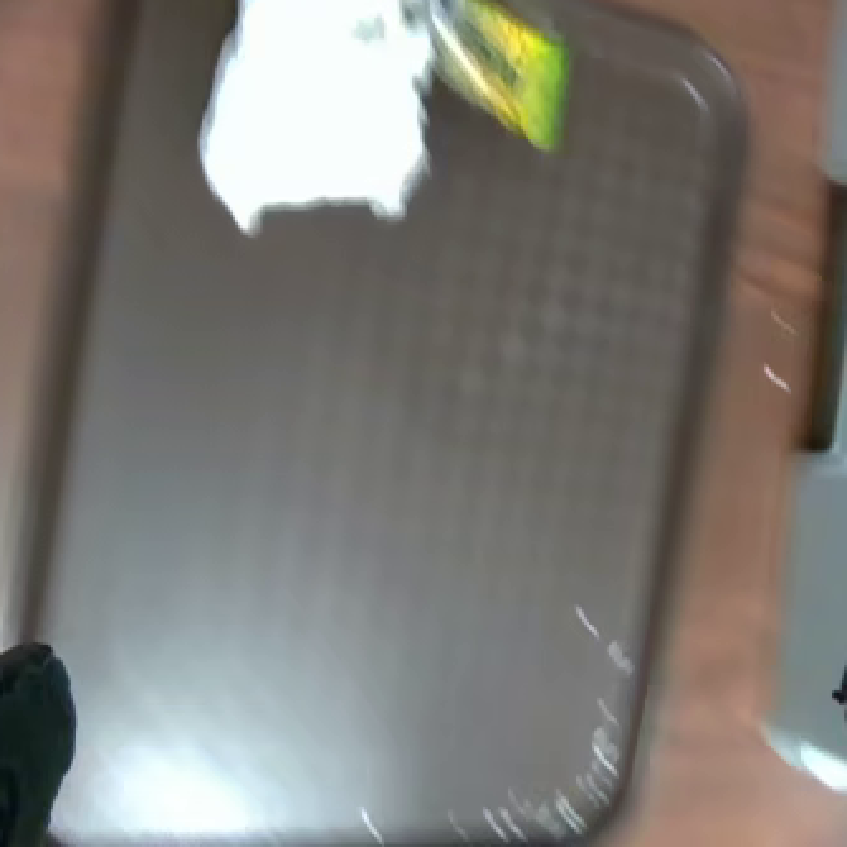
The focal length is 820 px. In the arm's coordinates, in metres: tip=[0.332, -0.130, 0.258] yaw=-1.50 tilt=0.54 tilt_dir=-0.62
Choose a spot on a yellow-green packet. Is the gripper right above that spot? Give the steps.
Yellow-green packet: pixel (501, 61)
Spot straight below the gripper: (220, 441)
Offset right in the picture ≈ 0.118 m
Offset up in the picture ≈ 0.167 m
Picture right, in the arm's axes = (cos(yaw), sin(yaw)) = (cos(-1.50), sin(-1.50)) = (0.071, -0.997)
Picture up, in the arm's axes = (-sin(yaw), cos(yaw)) = (0.997, 0.071)
Move = offset right · picture right + offset up · picture up = 0.118 · (0.071, -0.997) + 0.167 · (0.997, 0.071) = (0.175, -0.106) m
Target = tip + move = (0.332, -0.130) + (0.175, -0.106) = (0.507, -0.236) m
Distance to move = √(0.175² + (-0.106)²) = 0.205 m
Lined up (within 0.02 m)? 0.205 ≥ 0.02, so no
